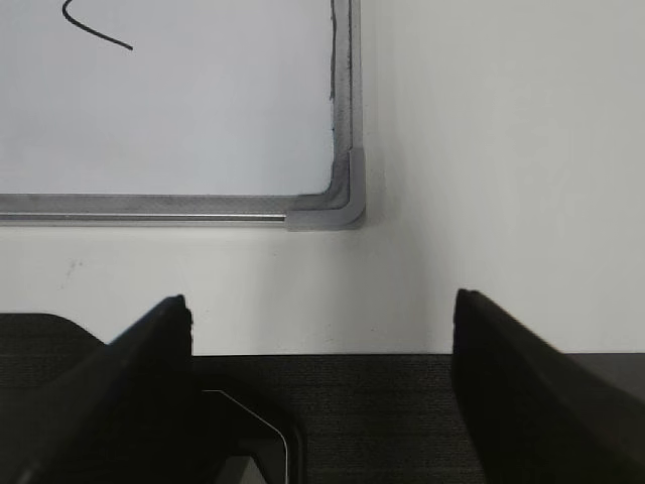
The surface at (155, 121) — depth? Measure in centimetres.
30.6 centimetres
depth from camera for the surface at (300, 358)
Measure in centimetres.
28.5 centimetres
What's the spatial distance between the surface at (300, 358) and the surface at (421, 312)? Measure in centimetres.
7.5 centimetres
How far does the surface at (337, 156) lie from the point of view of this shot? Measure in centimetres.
29.6 centimetres
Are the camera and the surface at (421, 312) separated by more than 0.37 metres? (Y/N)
N
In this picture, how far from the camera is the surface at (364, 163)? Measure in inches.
11.5 inches
